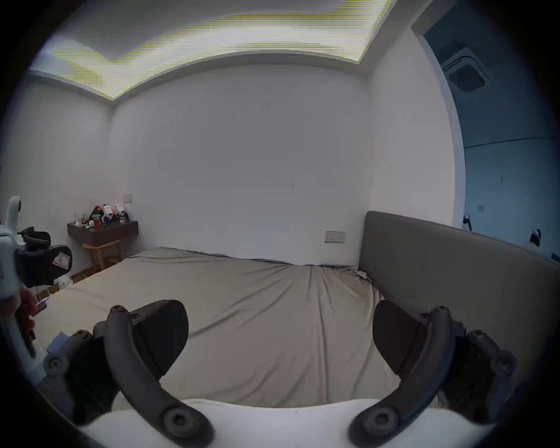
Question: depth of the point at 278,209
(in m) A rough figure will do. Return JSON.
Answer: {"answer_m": 1.31}

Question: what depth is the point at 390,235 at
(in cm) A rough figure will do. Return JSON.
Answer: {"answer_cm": 89}

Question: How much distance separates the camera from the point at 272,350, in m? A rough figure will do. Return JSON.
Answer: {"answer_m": 0.50}

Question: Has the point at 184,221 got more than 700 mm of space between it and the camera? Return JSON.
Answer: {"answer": true}

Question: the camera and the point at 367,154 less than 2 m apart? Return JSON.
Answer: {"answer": true}

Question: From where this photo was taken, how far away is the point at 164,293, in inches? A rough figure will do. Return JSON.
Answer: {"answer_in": 28}

